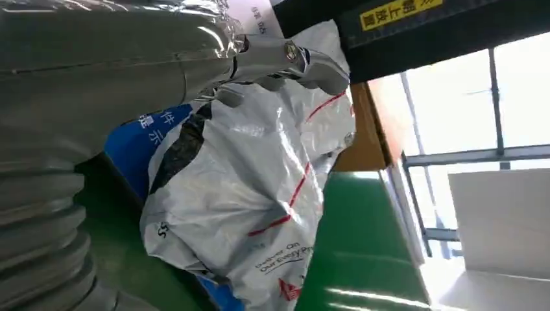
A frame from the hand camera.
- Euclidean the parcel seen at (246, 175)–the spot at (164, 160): 6.3 cm
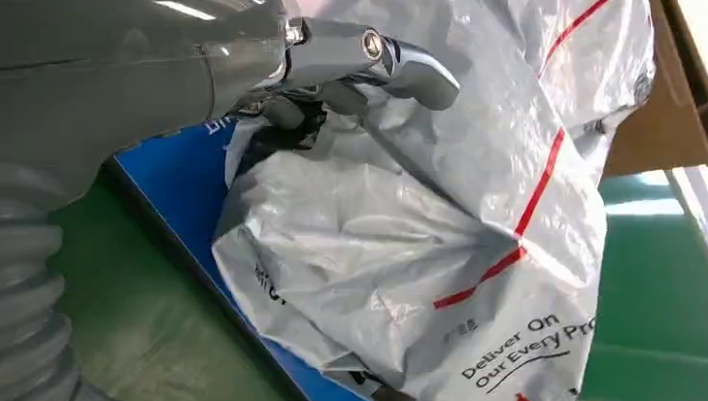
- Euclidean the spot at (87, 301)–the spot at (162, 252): 3.2 cm
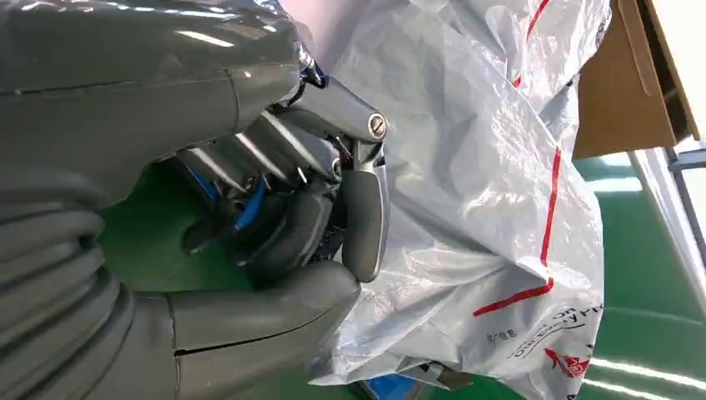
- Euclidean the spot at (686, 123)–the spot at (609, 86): 7.4 cm
